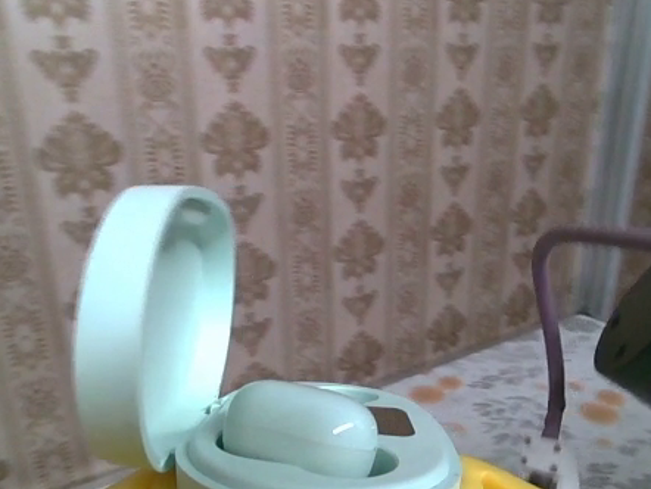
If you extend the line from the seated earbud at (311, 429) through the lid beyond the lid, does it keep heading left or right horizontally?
left
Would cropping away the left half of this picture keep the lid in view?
no
